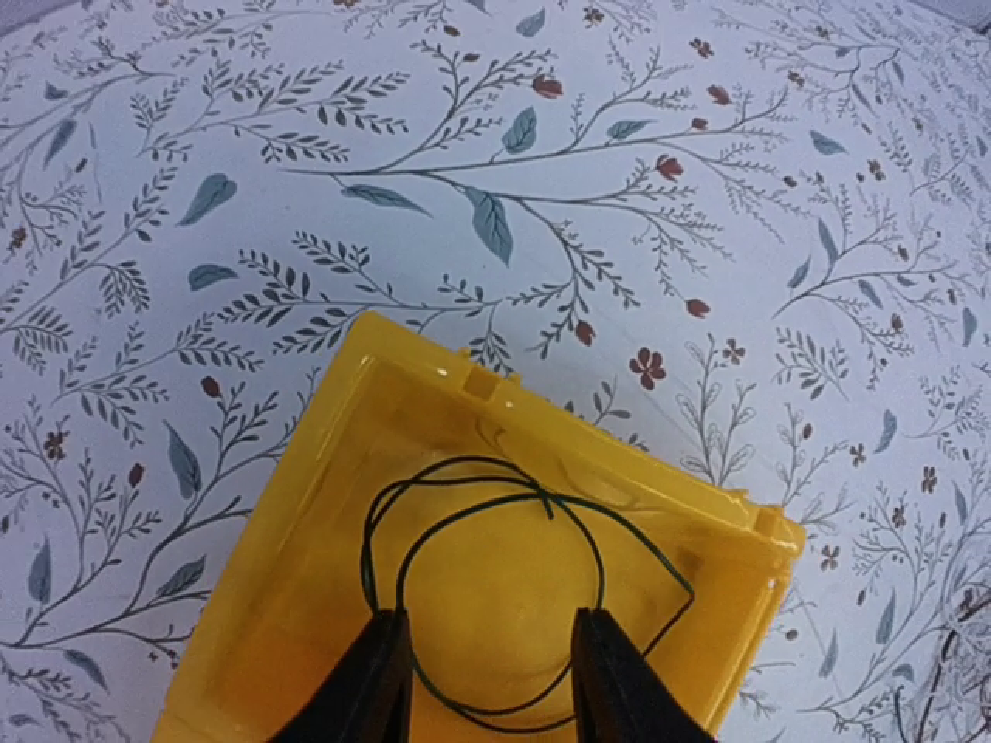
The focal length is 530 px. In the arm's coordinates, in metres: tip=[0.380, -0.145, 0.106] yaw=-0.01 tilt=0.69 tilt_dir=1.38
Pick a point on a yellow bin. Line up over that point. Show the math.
Yellow bin: at (497, 587)
Spot straight below the gripper: (456, 562)
Gap right in the image ≈ 0.015 m
Gap up in the image ≈ -0.011 m
Image right, in the arm's axes = (cos(yaw), sin(yaw)) = (cos(-0.01), sin(-0.01)) = (1.000, -0.010)
Image up, in the arm's axes = (-sin(yaw), cos(yaw)) = (0.010, 1.000)
Move = gap right · image right + gap up · image up = 0.015 · (1.000, -0.010) + (-0.011) · (0.010, 1.000) = (0.015, -0.011) m
Target = tip + move = (0.380, -0.145) + (0.015, -0.011) = (0.395, -0.156) m
Length of the move = √(0.015² + (-0.011)²) = 0.019 m
Lined up to begin with (within 0.02 m)? 0.019 < 0.02, so yes
